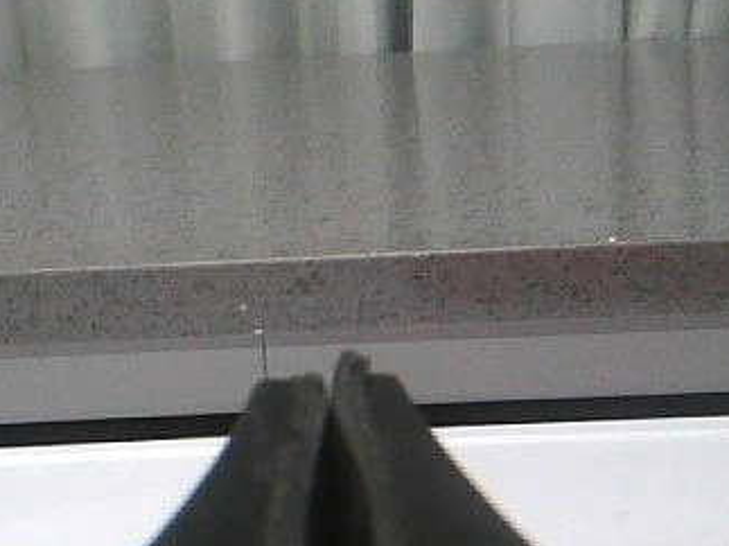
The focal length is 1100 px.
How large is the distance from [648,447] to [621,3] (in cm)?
69.7

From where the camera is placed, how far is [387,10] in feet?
3.760

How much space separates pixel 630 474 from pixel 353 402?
447 mm

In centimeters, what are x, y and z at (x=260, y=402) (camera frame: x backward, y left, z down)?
(-11.5, 1.1, 1.3)

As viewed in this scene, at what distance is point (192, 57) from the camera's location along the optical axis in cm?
117.7

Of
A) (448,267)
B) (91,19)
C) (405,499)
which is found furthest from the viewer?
(91,19)

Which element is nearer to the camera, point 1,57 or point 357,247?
point 357,247

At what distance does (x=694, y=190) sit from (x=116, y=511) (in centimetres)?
35.3

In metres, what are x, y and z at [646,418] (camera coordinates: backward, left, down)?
(-0.599, -0.149, 0.076)

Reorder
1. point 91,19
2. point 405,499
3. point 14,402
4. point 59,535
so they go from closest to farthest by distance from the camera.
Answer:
point 405,499
point 59,535
point 14,402
point 91,19

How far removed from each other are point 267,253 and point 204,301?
0.040 metres

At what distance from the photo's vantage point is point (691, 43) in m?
1.085

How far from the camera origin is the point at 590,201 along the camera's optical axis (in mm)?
612

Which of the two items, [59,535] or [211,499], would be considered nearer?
[211,499]

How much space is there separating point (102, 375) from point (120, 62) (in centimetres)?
65.4

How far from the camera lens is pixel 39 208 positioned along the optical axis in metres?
0.660

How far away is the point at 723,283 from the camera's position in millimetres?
553

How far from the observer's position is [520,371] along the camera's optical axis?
1.924 feet

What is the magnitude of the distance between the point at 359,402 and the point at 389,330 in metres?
0.450

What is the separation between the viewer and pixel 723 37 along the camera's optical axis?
110.0 centimetres

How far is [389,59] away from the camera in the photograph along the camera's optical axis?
3.652 ft

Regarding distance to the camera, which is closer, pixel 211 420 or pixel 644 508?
pixel 644 508

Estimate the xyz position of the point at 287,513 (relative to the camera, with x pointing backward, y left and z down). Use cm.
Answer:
(-9.2, 0.6, 2.0)
